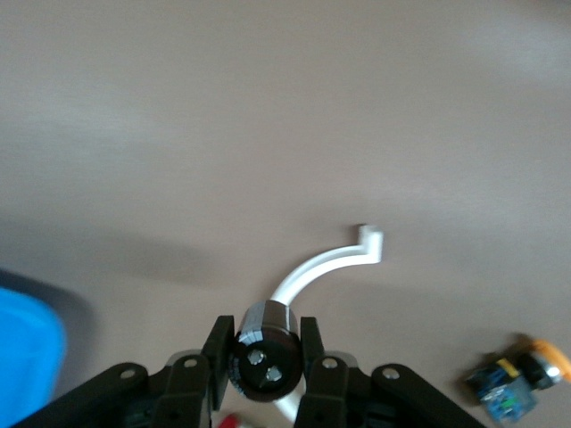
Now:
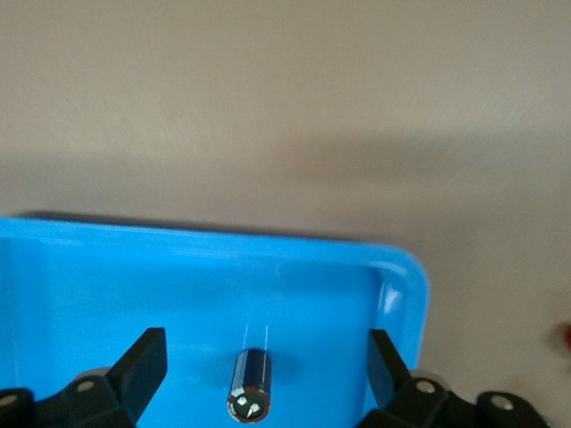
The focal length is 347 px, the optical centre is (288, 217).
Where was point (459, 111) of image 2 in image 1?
[143, 198]
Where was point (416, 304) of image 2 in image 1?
[46, 361]
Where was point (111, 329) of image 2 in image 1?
out of view
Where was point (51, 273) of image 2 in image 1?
out of view
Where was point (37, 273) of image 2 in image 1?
out of view
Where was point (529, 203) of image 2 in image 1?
[198, 294]
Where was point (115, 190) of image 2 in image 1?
out of view
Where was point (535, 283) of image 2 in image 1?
hidden
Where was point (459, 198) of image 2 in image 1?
[134, 274]
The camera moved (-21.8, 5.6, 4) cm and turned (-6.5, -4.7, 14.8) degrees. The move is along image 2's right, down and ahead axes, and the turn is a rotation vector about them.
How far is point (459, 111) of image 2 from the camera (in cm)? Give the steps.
In image 1: (143, 198)
Lens distortion: small
With the camera's turn undone = (143, 198) rotated by (6.5, 4.7, -14.8) degrees = (169, 193)
Shift in x = 169 − 459 = -290 px
Pixels from centre = 169 − 288 = -119 px
Depth = (focal length × move right − pixels from centre × move ahead) / shift = (347 × (-21.8) − (-119) × 4) / (-290) = (-7564.6 − (-476)) / (-290) = -7088.6 / (-290) = 24.4 cm
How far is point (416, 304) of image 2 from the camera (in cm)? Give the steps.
In image 1: (46, 361)
Lens distortion: small
With the camera's turn undone = (46, 361) rotated by (6.5, 4.7, -14.8) degrees = (131, 359)
Shift in x = 131 − 416 = -285 px
Pixels from centre = 131 − 288 = -157 px
Depth = (focal length × move right − pixels from centre × move ahead) / shift = (347 × (-21.8) − (-157) × 4) / (-285) = (-7564.6 − (-628)) / (-285) = -6936.6 / (-285) = 24.3 cm
